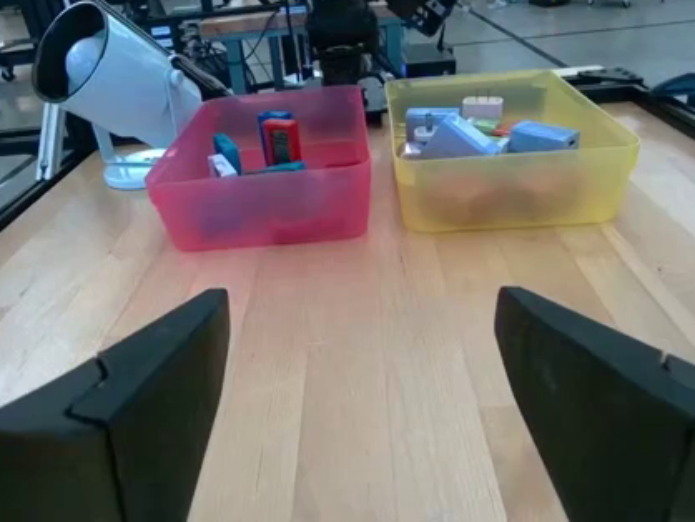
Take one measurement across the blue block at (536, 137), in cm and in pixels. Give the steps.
Physical size ≈ 5.8 cm
Edge pixels: (511, 137), (579, 137)
Size in pixels = 579 − 511 = 68 px
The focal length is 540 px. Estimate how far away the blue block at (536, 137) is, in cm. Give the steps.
Depth = focal length × physical size / size in pixels = 540 × 5.8 / 68 = 46.1 cm
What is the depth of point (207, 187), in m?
0.425
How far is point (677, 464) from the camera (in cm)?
6.0
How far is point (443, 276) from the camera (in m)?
0.389
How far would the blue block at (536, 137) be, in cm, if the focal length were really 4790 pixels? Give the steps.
Depth = focal length × physical size / size in pixels = 4790 × 5.8 / 68 = 408.6 cm
